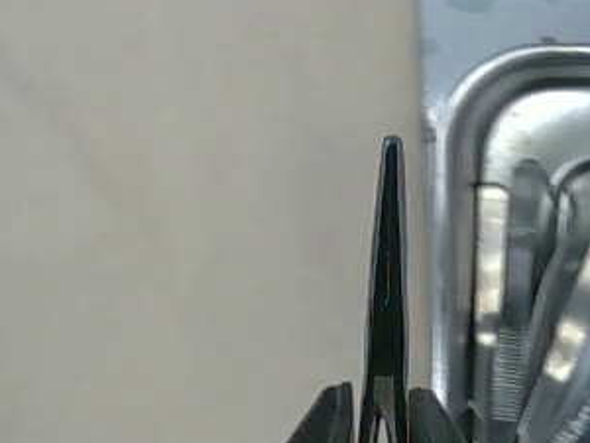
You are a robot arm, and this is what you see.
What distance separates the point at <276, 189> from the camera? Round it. ~29 cm
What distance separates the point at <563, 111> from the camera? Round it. ~26 cm
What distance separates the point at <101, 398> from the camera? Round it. ~33 cm
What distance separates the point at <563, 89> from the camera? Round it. ~26 cm
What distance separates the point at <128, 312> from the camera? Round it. ~32 cm
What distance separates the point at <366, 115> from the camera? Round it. ~28 cm
